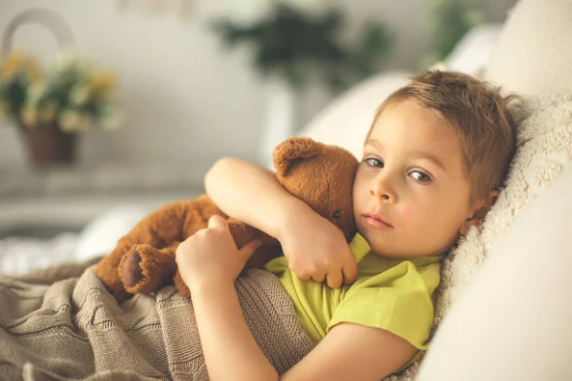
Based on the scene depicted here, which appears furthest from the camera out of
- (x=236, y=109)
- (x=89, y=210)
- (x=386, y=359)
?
(x=236, y=109)

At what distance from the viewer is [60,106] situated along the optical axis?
8.81 ft

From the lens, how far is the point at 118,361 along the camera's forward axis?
693mm

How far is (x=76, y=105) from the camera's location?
106 inches

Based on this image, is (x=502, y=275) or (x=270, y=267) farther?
(x=270, y=267)

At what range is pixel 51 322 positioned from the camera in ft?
2.43

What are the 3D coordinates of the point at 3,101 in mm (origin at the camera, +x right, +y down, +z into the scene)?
(-1358, -426, 2615)

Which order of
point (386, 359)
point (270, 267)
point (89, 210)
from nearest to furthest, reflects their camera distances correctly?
point (386, 359) < point (270, 267) < point (89, 210)

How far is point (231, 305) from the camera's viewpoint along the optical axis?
28.5 inches

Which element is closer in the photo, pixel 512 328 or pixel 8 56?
pixel 512 328

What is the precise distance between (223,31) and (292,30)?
0.42 meters

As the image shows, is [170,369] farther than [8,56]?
No

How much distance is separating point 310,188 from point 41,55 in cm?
286

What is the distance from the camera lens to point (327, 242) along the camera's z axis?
2.48 ft

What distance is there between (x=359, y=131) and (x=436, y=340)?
667 millimetres

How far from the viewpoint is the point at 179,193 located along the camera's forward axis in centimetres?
274

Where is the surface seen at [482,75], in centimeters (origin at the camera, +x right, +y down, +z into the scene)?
(39, -22, 106)

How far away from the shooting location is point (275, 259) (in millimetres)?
879

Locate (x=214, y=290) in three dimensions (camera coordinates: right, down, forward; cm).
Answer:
(-10, 14, 73)

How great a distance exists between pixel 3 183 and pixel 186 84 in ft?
3.97

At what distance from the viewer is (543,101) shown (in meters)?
0.84

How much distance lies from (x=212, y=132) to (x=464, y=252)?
2.75 m

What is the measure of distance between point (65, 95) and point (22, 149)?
69cm
